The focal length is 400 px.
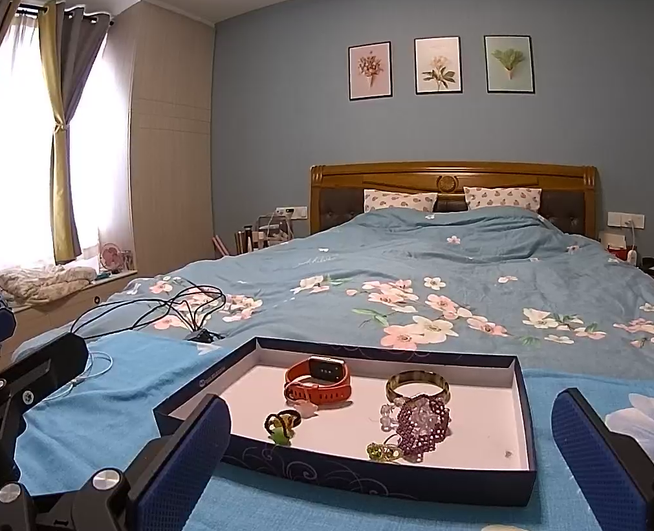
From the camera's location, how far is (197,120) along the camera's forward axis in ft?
9.394

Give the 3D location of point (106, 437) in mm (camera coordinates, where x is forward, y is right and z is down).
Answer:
(305, -213, 153)

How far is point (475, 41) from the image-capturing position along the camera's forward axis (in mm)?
2078

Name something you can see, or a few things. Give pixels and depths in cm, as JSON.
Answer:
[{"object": "double bed", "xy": [452, 286], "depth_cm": 101.9}, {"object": "wooden headboard", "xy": [453, 185], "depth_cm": 222.1}]

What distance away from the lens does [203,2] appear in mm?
2413

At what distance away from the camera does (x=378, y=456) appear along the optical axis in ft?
0.892

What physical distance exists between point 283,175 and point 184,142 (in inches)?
32.05

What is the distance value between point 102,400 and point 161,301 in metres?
0.738

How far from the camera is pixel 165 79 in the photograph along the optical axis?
2498 millimetres

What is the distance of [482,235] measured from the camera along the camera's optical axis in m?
1.786

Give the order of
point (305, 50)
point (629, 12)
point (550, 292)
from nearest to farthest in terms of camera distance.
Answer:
point (550, 292) → point (629, 12) → point (305, 50)

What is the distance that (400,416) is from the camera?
12.27 inches

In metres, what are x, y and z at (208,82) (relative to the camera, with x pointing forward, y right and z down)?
(2.901, -1.005, -1.478)

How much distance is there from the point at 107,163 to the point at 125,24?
102.8 centimetres

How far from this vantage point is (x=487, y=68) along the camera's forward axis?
6.840 ft

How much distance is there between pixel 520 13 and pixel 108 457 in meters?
2.759

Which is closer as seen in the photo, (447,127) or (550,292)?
(550,292)

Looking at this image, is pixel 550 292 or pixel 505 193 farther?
pixel 505 193
